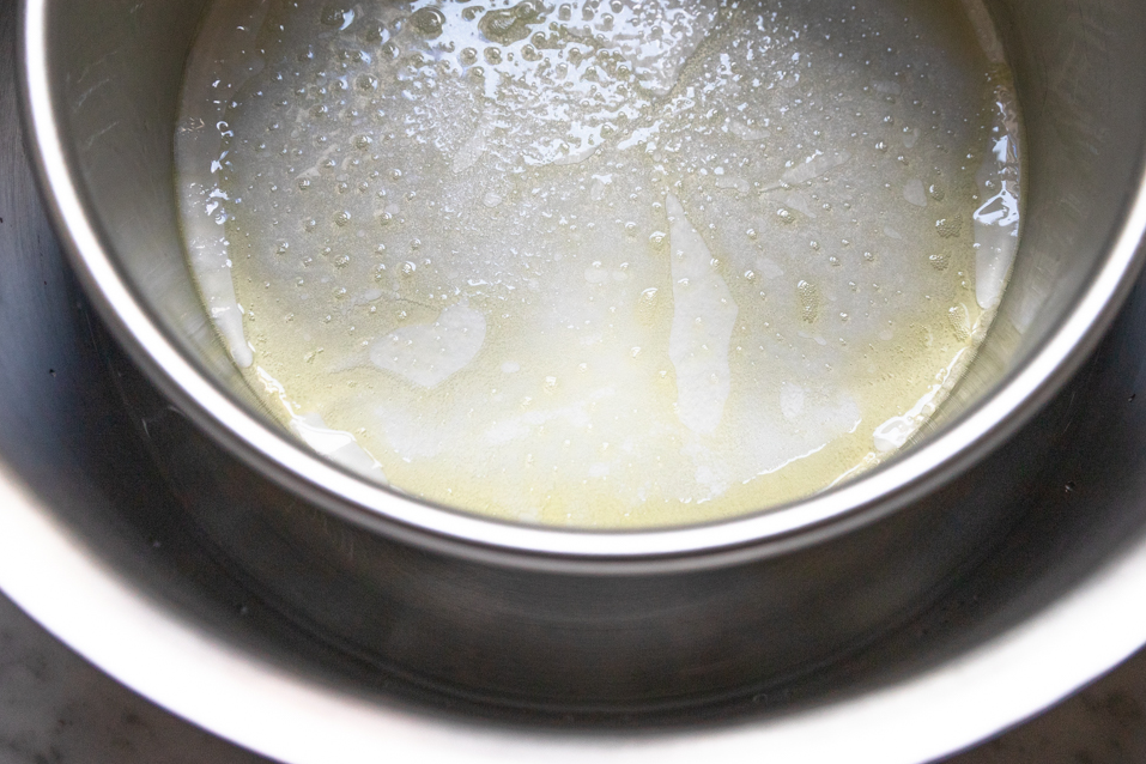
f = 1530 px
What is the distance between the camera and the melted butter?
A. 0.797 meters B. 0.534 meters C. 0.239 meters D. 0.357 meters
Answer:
D
